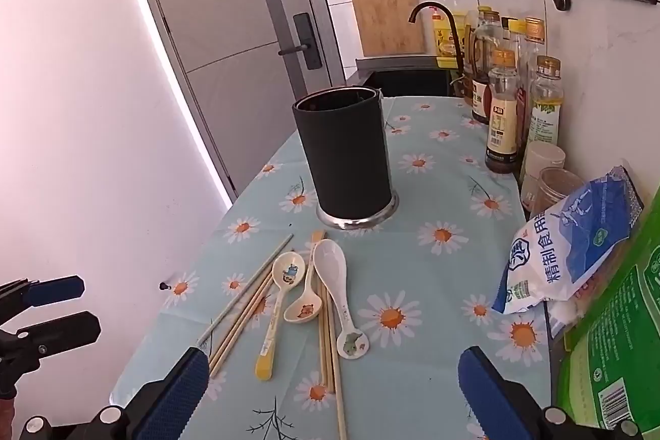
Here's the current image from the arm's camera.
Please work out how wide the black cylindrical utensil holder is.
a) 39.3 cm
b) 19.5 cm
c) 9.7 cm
c)
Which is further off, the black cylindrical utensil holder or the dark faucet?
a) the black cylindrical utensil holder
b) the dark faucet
b)
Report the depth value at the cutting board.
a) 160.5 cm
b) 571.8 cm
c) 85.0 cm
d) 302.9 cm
c)
